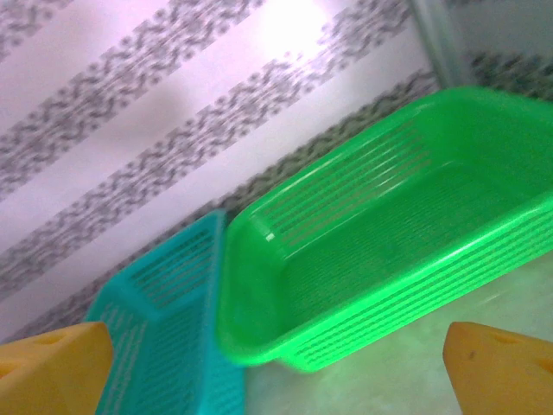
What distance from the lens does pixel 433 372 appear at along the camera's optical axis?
0.29 metres

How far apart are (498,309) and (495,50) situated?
12.46 inches

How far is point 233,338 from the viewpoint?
310 mm

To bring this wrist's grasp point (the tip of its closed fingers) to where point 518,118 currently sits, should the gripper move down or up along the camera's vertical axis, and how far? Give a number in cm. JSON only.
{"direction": "up", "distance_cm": 12.6}

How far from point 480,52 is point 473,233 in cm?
32.3

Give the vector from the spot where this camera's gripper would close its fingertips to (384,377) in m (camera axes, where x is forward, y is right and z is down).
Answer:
(0.213, 0.097, 0.115)

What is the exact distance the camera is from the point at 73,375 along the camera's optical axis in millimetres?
77

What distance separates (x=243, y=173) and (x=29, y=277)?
0.43 metres

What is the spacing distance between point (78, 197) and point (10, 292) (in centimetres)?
24.8

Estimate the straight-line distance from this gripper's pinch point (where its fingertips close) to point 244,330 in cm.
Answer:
26.7

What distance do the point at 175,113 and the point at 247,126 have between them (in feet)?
0.36

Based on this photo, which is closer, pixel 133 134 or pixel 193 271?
pixel 133 134

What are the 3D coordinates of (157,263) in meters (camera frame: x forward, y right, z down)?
(0.570, -0.200, 0.088)

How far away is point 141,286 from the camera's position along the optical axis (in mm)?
586

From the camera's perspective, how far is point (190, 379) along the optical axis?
435 mm

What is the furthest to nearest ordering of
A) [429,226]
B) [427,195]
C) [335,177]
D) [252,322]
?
1. [335,177]
2. [427,195]
3. [429,226]
4. [252,322]

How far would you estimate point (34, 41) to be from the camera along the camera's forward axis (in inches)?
17.59

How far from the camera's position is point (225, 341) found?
0.30m

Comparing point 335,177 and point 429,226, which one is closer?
point 429,226

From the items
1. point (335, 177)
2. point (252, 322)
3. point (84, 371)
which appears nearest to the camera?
point (84, 371)

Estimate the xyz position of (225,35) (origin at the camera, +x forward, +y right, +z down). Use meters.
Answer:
(0.467, -0.071, -0.244)

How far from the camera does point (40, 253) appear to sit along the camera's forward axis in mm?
591

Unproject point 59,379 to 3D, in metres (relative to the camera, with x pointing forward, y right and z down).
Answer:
(0.072, -0.047, 0.036)

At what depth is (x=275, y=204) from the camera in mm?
486

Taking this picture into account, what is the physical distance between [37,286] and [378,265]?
60.7cm

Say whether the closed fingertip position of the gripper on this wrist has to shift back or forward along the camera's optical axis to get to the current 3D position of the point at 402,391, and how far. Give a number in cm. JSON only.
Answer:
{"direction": "forward", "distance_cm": 19.5}
